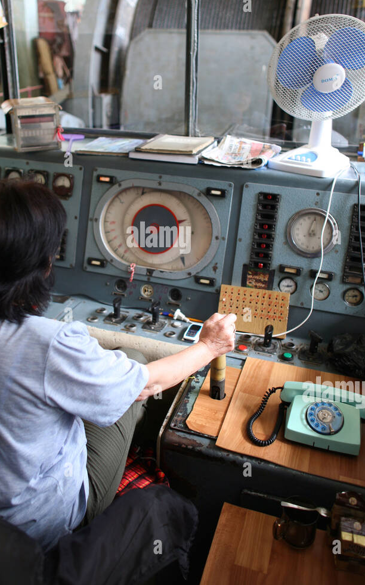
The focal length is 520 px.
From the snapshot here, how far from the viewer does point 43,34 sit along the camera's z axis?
6.56m

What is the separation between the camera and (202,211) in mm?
2151

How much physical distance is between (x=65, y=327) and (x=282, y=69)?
1.34m

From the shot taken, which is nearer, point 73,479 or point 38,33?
point 73,479

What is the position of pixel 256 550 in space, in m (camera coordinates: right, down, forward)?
(0.19, 0.65, 1.36)

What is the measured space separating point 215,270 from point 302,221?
15.7 inches

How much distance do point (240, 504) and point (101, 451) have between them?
45 centimetres

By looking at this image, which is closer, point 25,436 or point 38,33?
point 25,436

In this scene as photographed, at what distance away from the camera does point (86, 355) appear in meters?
1.21

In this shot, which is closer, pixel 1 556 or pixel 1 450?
pixel 1 556

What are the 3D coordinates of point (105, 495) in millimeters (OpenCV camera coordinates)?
(-235, 615, 1591)

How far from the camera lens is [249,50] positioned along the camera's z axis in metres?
3.84

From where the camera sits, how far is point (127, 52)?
437cm

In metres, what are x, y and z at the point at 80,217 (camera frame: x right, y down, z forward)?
(-0.46, -0.34, 2.32)

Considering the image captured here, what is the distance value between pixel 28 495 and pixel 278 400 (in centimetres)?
84

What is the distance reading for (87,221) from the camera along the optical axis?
231 cm

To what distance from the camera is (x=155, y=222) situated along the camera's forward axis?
223 cm

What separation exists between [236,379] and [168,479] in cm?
41

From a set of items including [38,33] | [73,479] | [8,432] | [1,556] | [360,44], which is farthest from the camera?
[38,33]

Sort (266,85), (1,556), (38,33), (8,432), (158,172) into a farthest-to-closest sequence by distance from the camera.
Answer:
(38,33) → (266,85) → (158,172) → (8,432) → (1,556)

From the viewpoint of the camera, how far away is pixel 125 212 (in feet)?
7.45

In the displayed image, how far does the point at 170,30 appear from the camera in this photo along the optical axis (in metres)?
4.00

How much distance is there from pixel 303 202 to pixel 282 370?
0.64 meters
